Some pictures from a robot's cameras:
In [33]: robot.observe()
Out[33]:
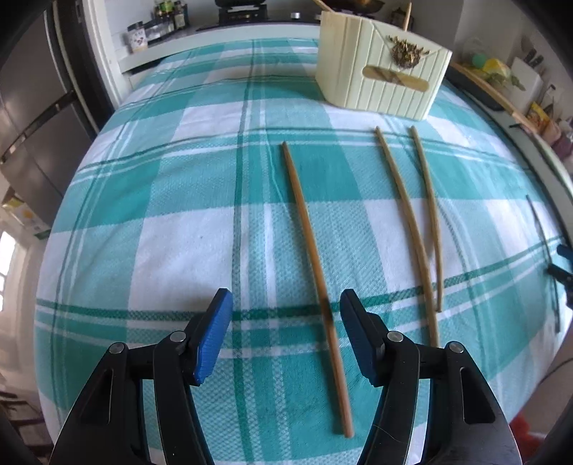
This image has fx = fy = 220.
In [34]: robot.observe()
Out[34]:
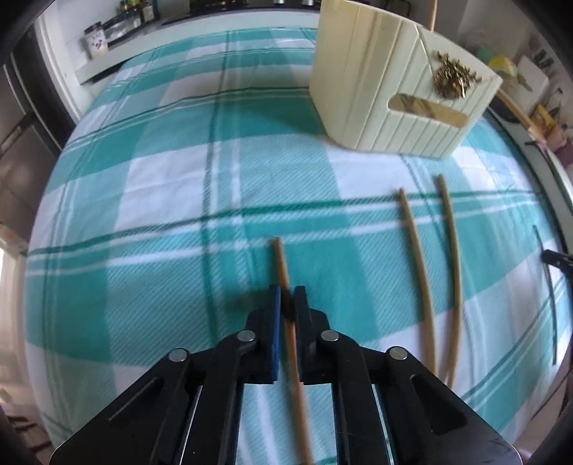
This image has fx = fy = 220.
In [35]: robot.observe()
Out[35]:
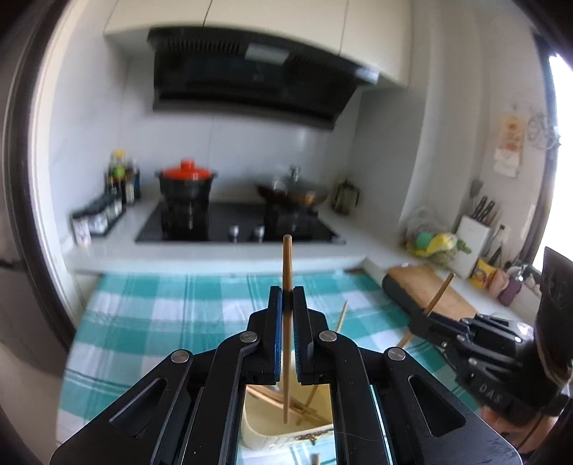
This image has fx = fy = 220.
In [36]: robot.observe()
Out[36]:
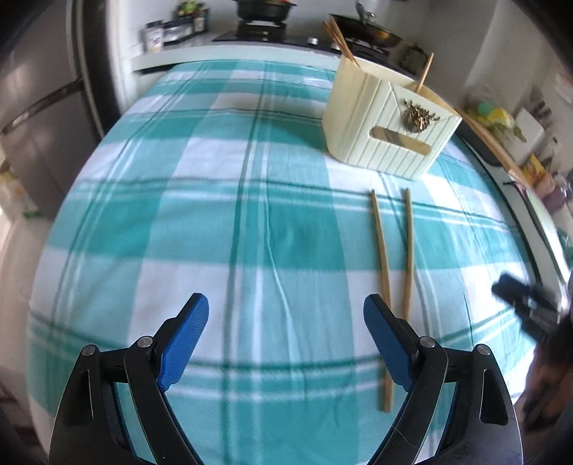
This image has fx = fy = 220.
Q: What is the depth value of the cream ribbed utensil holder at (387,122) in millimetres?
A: 207
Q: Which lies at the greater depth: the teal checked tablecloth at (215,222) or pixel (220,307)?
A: teal checked tablecloth at (215,222)
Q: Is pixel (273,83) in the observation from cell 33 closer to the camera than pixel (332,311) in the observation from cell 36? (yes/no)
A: no
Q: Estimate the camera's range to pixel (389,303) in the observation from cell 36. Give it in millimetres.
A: 171
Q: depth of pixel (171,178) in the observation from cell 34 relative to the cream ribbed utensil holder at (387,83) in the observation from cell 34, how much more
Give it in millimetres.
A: 43
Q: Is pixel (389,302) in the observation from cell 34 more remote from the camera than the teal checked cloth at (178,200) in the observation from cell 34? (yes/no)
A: no
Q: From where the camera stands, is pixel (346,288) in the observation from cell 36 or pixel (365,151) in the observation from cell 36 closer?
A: pixel (346,288) in the observation from cell 36
